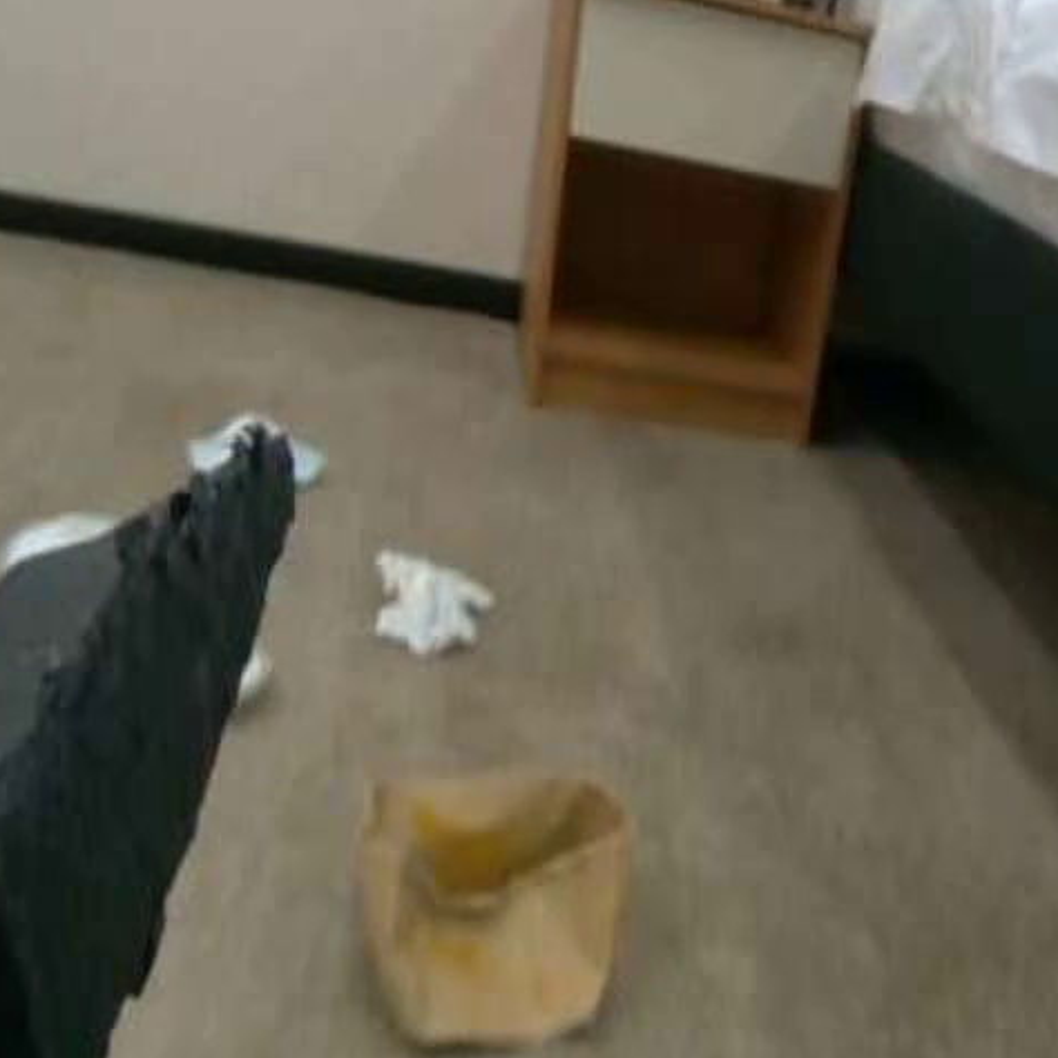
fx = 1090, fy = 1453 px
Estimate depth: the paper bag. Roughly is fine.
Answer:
67 cm
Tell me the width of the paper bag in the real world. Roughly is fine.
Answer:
16 cm
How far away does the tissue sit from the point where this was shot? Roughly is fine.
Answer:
98 cm
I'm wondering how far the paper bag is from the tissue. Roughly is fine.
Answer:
34 cm
